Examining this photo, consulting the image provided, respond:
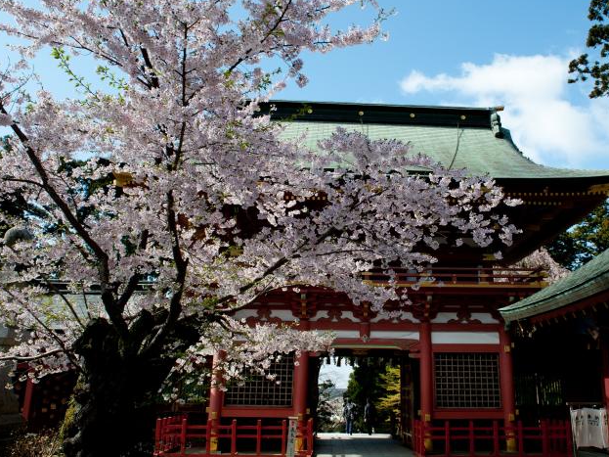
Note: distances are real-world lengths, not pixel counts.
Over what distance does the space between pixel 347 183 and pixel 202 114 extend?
1612 mm

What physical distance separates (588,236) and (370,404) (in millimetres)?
16897

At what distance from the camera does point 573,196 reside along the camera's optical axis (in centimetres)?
1116

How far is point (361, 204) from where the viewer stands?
5.04m

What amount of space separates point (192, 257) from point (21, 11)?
3.33 meters

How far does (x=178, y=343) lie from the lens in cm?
602

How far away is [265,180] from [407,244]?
1.88 meters

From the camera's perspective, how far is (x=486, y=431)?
1188 cm

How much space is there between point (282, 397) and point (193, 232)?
21.9 ft

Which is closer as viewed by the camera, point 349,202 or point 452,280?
point 349,202

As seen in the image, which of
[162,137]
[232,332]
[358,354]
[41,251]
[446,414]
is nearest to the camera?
[162,137]

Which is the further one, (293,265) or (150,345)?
(293,265)

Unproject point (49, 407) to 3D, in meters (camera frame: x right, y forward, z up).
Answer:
(-7.31, 13.40, -5.13)

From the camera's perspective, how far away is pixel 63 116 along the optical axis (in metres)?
5.09

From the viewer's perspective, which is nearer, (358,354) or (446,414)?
(446,414)

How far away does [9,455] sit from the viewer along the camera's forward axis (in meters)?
6.14

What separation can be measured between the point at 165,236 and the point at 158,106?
70.5 inches

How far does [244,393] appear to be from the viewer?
457 inches

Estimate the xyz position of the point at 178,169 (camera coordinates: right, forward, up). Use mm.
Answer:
(-1254, 4655, 583)

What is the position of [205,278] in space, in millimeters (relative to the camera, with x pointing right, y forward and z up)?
(-1428, 6744, -723)

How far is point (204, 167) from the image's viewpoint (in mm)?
5138

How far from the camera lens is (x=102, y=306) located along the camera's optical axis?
9818 millimetres

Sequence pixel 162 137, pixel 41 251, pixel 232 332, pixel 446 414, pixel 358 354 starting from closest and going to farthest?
1. pixel 162 137
2. pixel 41 251
3. pixel 232 332
4. pixel 446 414
5. pixel 358 354
